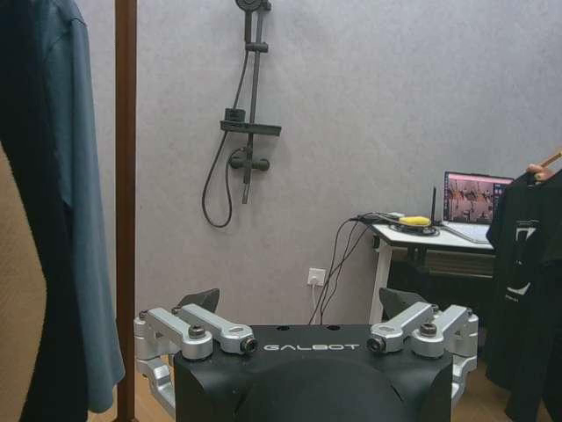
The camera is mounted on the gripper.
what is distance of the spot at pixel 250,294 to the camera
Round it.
The spot at pixel 250,294 sits about 1.8m away.
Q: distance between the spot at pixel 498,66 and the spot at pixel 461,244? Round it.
That's roughly 1.0m.
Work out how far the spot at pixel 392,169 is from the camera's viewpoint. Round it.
Around 1.7m.
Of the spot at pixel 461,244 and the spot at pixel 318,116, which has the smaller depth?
It looks like the spot at pixel 461,244 is nearer.
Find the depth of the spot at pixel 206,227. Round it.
Around 1.7m.
